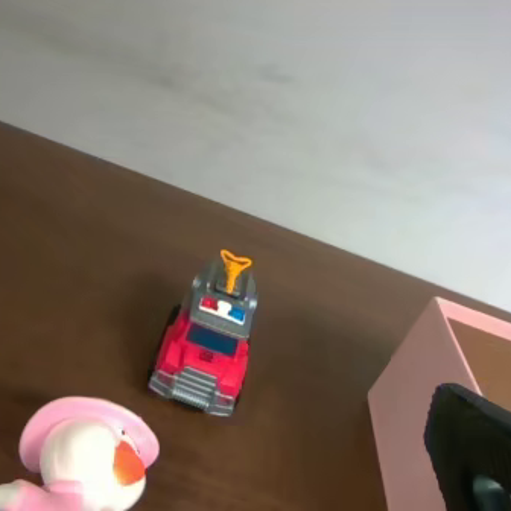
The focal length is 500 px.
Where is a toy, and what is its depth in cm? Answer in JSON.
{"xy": [198, 374], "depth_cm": 30.8}
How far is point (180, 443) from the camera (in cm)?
30.3
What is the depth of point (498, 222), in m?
0.58
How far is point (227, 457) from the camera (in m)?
0.30
